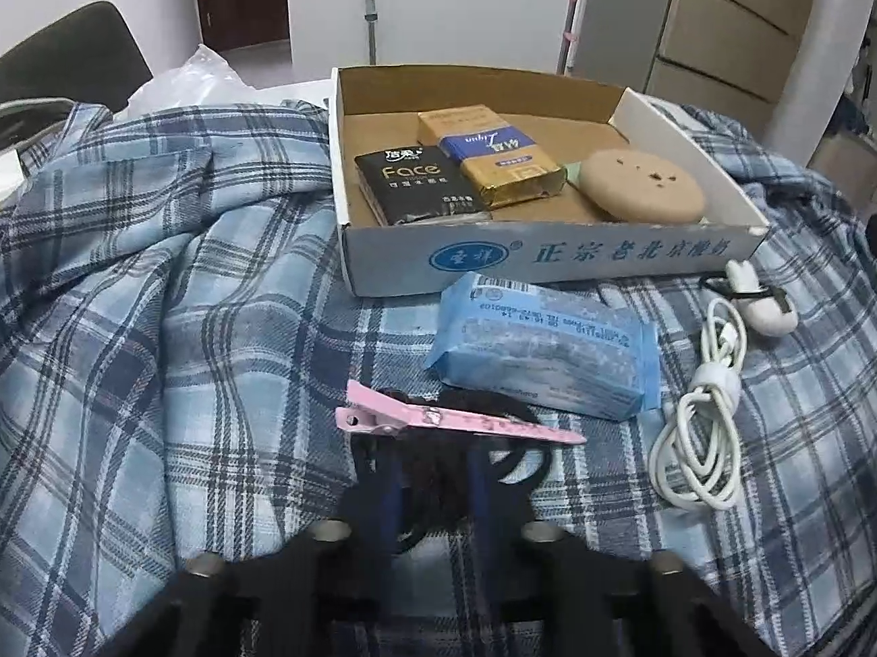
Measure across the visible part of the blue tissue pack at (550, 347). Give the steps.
Actual size ≈ 4.2 cm
Edge pixels: (537, 404), (563, 292)
Size in pixels = √((563 − 537)² + (404 − 292)²) = 115 px
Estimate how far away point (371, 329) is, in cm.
16.7
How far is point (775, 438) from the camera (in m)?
0.145
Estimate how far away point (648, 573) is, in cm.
6.1
